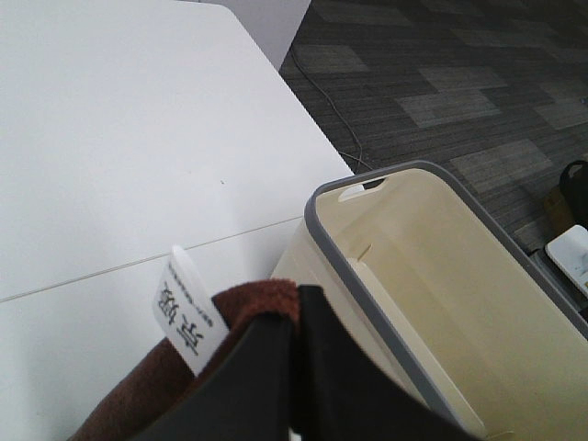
how far away is the surface at (58, 322) from the camera in this shot
Measure in centimetres. Reply in plain English.
Close to 49.4 cm.
How far does the surface at (320, 118) lie from the point of view of this shot (centimetres)? Reply in plain English.
That's 245.8 cm.
Please report the distance between the lens and the surface at (186, 64). Measure in centimetres. Reply in plain English.
It's 88.4 cm away.
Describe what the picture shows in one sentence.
A dark reddish-brown fabric item with a white tag is seen in front of a white tabletop and a beige bin with a gray rim, with dark gray carpet in the background.
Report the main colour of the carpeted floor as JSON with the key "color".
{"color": "dark gray"}
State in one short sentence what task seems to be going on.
A brown cloth item seems to be being moved between the table and the bin.
Could you work out the distance between the white tag at pixel (183, 313) and the surface at (186, 64) (centimetres)? Reply in plain English.
It comes to 83.3 cm.
